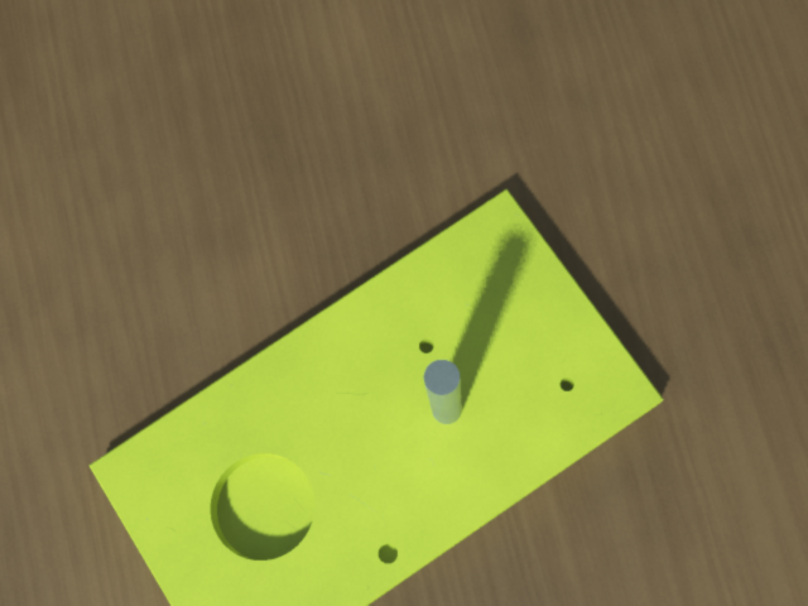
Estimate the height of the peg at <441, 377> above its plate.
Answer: 5.4 centimeters
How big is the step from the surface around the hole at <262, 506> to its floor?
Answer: 0.9 centimeters
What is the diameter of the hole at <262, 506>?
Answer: 3.0 centimeters
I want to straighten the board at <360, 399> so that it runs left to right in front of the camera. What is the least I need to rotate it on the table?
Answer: 34 deg
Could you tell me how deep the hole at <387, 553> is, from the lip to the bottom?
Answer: 0.5 centimeters
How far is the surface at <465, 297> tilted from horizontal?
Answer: 0 deg
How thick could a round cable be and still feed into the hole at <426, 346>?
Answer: 0.4 centimeters
